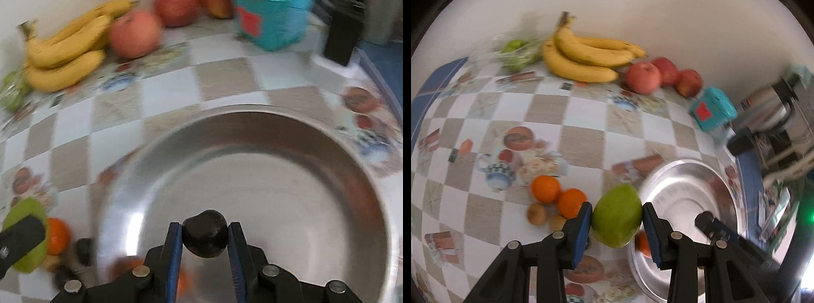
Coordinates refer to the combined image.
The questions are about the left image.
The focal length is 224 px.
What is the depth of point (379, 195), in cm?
12.9
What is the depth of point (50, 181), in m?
0.22
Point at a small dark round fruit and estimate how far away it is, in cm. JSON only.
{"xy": [205, 237], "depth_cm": 11.5}
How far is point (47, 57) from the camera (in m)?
0.24
